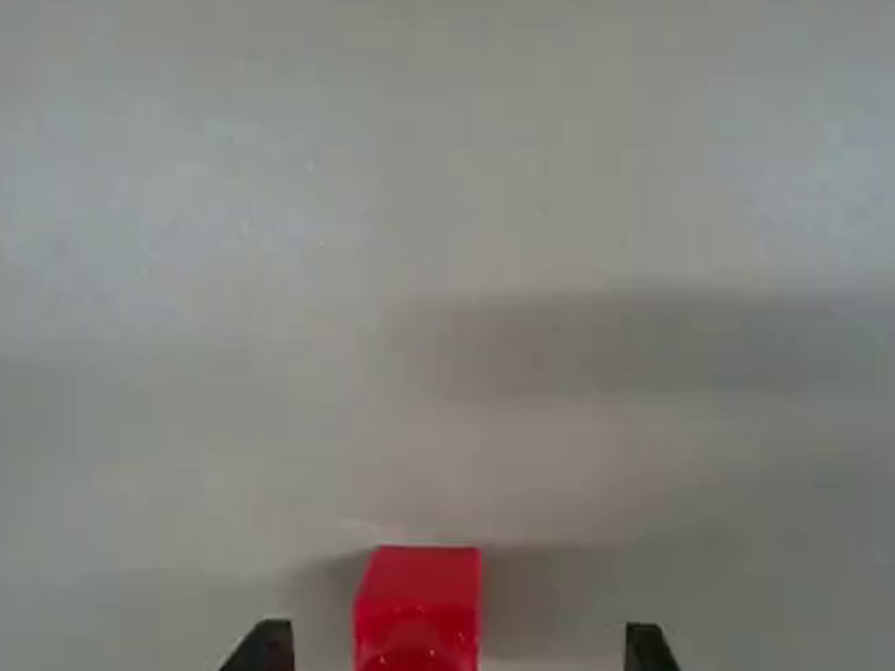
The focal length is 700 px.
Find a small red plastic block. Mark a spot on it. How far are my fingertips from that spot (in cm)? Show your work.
Where the fingertips would meet: pixel (462, 644), depth ≈ 15.6 cm
Small red plastic block: pixel (417, 601), depth ≈ 16.8 cm
Ahead = object depth − fingertip depth = 16.8 − 15.6 = 1.2 cm
Right of the fingertips ≈ -1.1 cm
Down from the fingertips ≈ -0.6 cm
Total distance = √(ahead² + right² + down²) = √(1.2² + (-1.1)² + (-0.6)²) = 1.7 cm
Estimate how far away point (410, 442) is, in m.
0.194
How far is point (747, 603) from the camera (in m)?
0.208
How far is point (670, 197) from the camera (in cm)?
18.4
